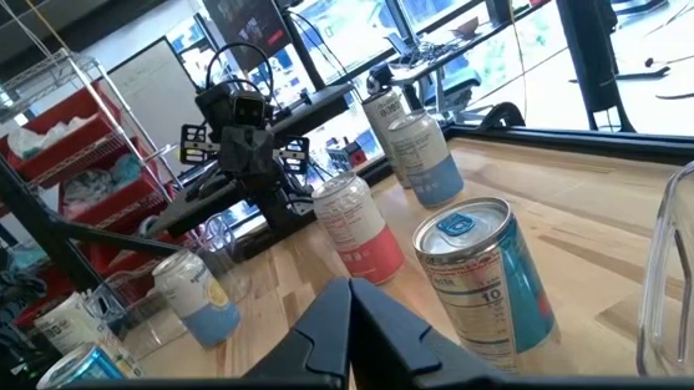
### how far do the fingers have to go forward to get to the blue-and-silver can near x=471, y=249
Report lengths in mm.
About 79 millimetres.

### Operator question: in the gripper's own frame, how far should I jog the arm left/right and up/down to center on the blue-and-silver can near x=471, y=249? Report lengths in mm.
63 millimetres to the right / 22 millimetres down.

